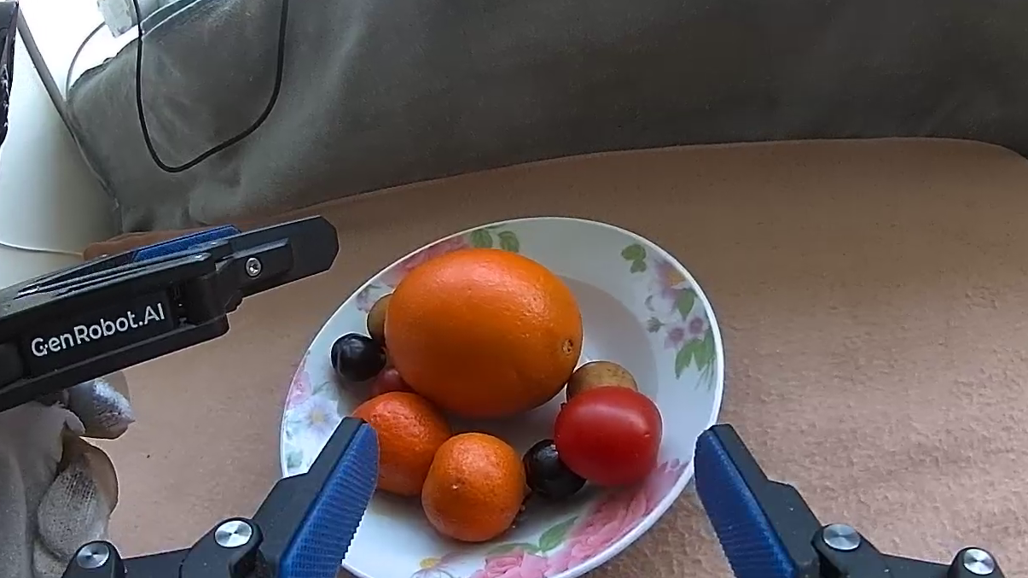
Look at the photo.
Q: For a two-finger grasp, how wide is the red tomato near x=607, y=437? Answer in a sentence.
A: A grasp on the red tomato near x=607, y=437 requires a jaw opening of about 3.3 cm.
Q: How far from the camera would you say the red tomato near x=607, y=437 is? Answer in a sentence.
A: In this image, the depth of the red tomato near x=607, y=437 is roughly 14.9 cm.
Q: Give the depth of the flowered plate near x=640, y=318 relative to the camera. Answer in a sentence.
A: The flowered plate near x=640, y=318 is at a depth of 21.0 cm.
